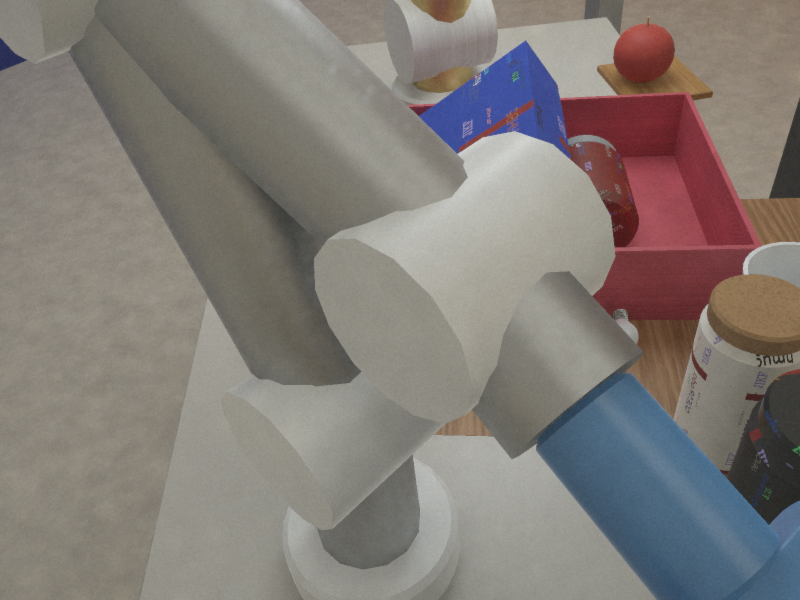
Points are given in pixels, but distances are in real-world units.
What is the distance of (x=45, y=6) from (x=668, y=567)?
0.935 ft

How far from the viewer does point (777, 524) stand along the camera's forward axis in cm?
27.1

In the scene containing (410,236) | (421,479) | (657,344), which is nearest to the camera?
(410,236)

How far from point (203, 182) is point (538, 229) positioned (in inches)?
5.35

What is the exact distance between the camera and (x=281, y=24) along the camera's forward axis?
0.259 metres

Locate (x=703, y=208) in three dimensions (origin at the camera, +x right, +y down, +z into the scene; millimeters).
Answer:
(287, -87, 673)

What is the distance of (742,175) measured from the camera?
2189 mm

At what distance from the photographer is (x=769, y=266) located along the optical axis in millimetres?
529

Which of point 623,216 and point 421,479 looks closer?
point 421,479

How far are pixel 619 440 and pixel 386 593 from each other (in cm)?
22.1

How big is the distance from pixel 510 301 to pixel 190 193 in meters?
0.139

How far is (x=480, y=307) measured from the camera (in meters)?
0.244

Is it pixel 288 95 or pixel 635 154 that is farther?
pixel 635 154

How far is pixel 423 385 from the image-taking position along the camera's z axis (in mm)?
274

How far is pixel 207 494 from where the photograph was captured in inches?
20.16

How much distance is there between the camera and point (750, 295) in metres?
0.424

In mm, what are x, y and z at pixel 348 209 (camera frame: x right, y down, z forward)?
(-19, -33, 262)
